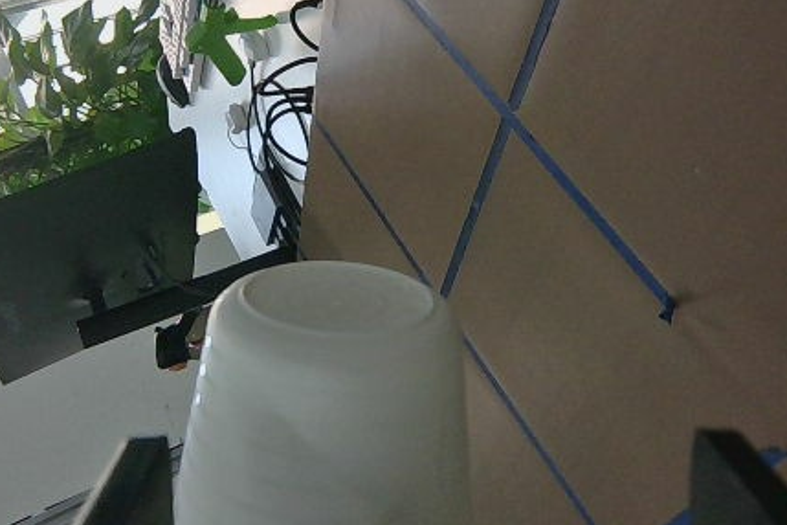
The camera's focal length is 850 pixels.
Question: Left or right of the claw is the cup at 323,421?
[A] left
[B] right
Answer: A

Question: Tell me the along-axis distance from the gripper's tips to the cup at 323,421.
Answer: 0.006 m

